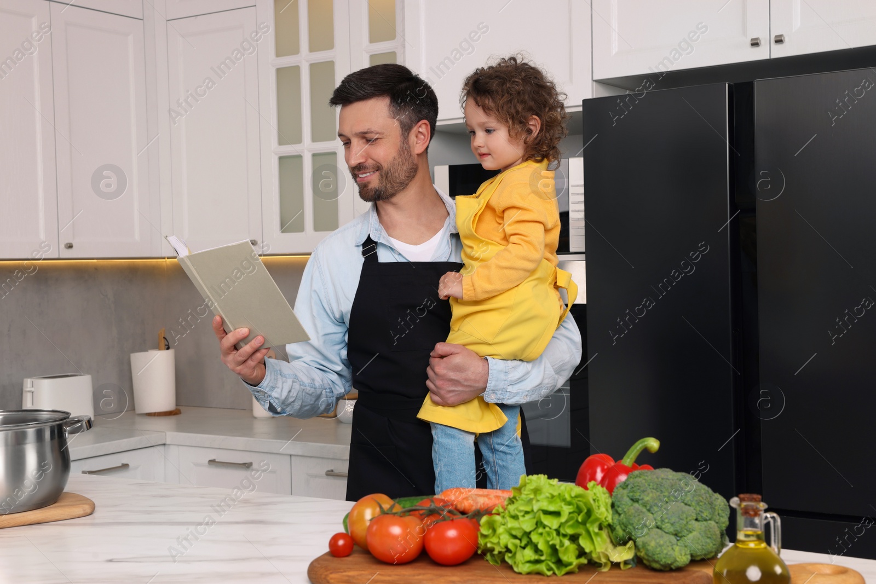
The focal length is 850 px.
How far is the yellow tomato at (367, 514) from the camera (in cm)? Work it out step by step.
Endpoints: (392, 499), (354, 543)
Real size ≈ 7.1 cm
Size in the image = √((392 - 354)² + (543 - 499)²) = 58 px
Distance from the camera = focal length · real size / size in the image = 850 · 7.1 / 58 = 104.1 cm
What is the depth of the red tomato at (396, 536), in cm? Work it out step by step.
Endpoints: (366, 539), (423, 539)
Real size ≈ 6.8 cm
Size in the image = 423 - 366 = 57 px
Distance from the camera = focal length · real size / size in the image = 850 · 6.8 / 57 = 101.4 cm
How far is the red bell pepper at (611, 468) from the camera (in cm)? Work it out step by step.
Endpoints: (576, 476), (658, 450)
Real size ≈ 11.3 cm
Size in the image = √((658 - 576)² + (476 - 450)²) = 86 px
Distance from the camera = focal length · real size / size in the image = 850 · 11.3 / 86 = 111.7 cm
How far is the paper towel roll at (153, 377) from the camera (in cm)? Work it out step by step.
Endpoints: (153, 349), (153, 412)
Real size ≈ 23.6 cm
Size in the image = 412 - 349 = 63 px
Distance from the camera = focal length · real size / size in the image = 850 · 23.6 / 63 = 318.4 cm
